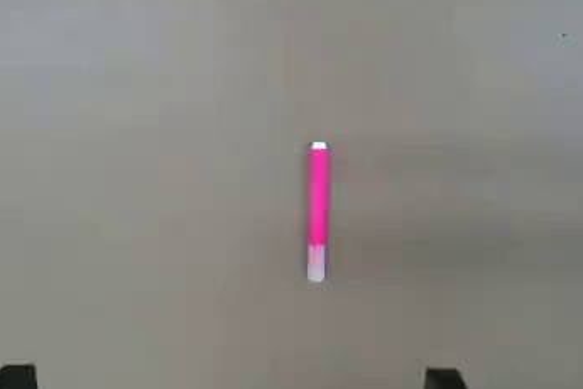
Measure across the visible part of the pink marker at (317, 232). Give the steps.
Physical size ≈ 13.2 cm
Edge pixels: (317, 281), (319, 143)
Size in pixels = √((319 − 317)² + (281 − 143)²) = 138 px
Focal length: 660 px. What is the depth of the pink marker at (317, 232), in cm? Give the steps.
Distance = focal length × physical size / size in pixels = 660 × 13.2 / 138 = 63.1 cm
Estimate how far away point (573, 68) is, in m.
0.613
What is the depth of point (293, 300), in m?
0.634
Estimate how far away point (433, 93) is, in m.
0.613
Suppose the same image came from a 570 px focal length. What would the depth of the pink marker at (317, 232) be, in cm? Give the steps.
Distance = focal length × physical size / size in pixels = 570 × 13.2 / 138 = 54.5 cm
